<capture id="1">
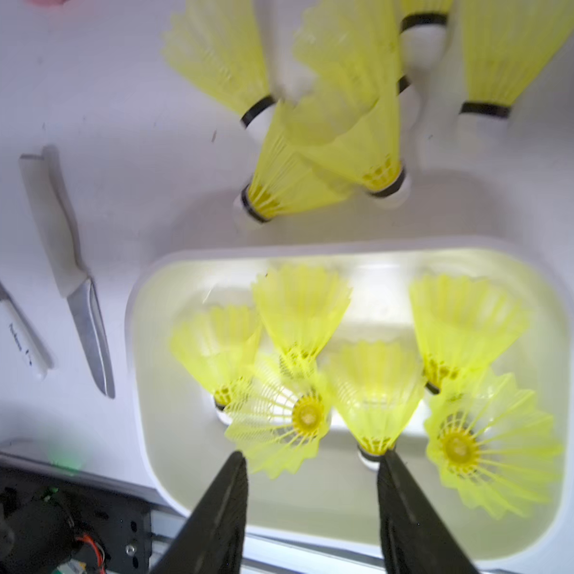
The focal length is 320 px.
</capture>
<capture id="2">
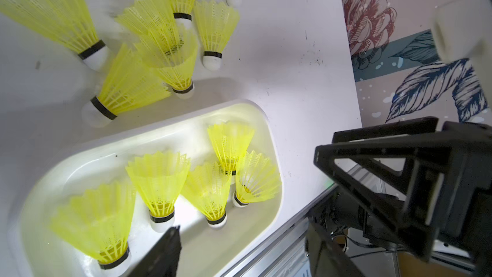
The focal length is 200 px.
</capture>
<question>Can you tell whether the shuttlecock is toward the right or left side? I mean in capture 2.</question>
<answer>Left.</answer>
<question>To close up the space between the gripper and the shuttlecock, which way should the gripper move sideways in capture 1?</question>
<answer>Right.</answer>
